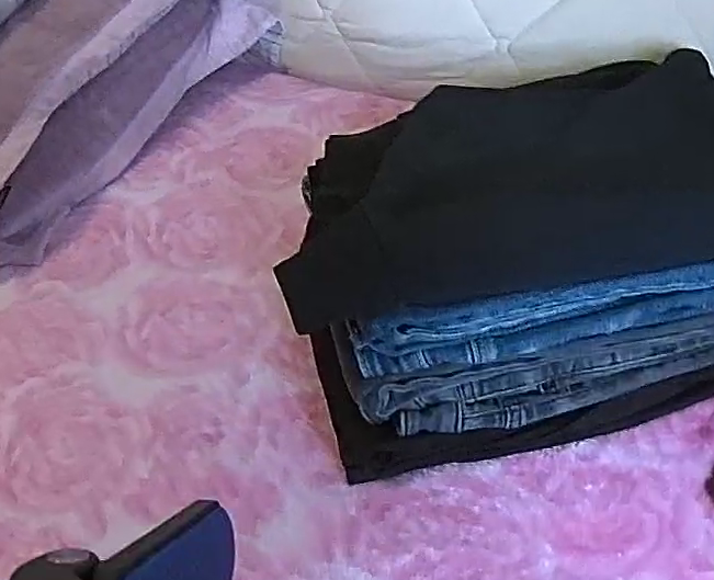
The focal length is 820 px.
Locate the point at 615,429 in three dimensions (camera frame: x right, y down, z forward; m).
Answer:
(0.174, 0.095, 0.532)

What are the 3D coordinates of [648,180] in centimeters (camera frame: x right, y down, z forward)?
(18.6, -7.3, 50.3)

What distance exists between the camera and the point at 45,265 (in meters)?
0.782

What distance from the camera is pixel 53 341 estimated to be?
70.3 centimetres

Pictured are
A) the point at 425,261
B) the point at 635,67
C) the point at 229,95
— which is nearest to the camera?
the point at 425,261

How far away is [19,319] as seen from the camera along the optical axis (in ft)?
2.401

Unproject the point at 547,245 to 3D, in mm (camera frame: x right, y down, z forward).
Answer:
(111, -27, 472)

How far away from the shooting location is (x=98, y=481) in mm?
584

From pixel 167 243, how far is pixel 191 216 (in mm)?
41

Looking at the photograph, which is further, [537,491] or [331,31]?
[331,31]

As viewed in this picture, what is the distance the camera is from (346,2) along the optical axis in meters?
0.859

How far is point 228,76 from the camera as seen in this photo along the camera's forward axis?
0.956 meters

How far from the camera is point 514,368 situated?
51.0 cm

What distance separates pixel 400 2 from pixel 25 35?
0.385 meters

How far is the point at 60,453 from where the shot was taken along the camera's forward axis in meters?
0.607

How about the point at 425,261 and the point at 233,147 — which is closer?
the point at 425,261

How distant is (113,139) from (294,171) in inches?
7.76

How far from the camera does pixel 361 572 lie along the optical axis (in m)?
0.497

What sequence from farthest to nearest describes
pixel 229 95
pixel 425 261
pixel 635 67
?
1. pixel 229 95
2. pixel 635 67
3. pixel 425 261

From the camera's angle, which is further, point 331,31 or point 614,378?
point 331,31

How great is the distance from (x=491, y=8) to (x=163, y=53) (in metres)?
0.352

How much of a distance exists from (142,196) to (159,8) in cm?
19.6

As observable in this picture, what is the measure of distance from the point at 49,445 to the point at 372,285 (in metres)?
0.320
